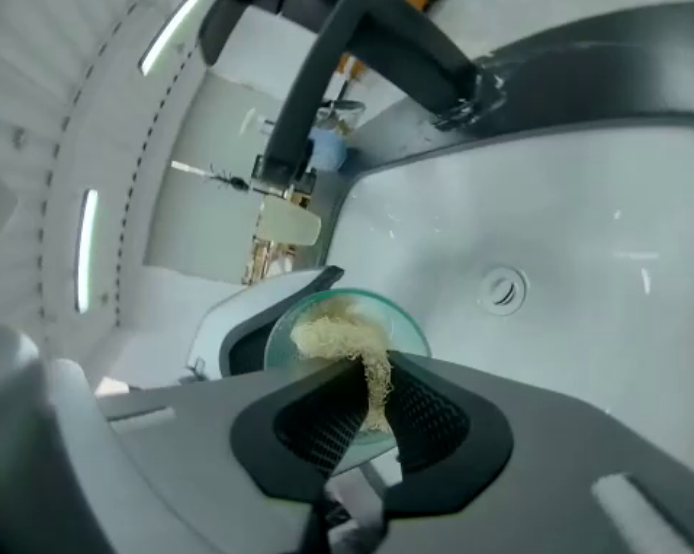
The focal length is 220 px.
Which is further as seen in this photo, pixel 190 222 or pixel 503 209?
pixel 190 222

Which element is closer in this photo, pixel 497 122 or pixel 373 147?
pixel 497 122

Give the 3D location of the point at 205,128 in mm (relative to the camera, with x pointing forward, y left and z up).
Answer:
(2982, 2530, 2415)

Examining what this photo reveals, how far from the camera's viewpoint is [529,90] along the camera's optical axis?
0.080 m

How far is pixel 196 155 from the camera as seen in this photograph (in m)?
3.092

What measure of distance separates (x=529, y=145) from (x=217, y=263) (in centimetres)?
439.4

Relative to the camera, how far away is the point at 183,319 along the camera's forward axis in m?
3.692

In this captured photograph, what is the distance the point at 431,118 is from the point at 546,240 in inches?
5.44

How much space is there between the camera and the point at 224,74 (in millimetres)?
2661

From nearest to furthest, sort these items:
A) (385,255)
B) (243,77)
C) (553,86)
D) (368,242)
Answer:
(553,86)
(385,255)
(368,242)
(243,77)

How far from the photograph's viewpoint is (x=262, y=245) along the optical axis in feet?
12.830

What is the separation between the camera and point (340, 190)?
0.345 m

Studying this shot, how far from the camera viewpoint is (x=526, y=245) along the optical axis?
0.106 metres

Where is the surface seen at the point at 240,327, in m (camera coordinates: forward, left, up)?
(0.122, 0.061, -0.029)

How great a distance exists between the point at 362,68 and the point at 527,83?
12.941 feet

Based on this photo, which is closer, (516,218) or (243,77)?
(516,218)

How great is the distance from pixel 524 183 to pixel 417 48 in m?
0.112

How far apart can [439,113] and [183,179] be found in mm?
4403

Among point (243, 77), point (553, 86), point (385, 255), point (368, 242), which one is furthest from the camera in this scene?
point (243, 77)

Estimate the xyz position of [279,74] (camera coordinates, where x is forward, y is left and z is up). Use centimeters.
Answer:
(292.8, 136.1, 352.5)

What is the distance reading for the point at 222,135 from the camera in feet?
10.265

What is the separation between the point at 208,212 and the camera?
344.6cm

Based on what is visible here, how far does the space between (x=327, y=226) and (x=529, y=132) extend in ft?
1.028
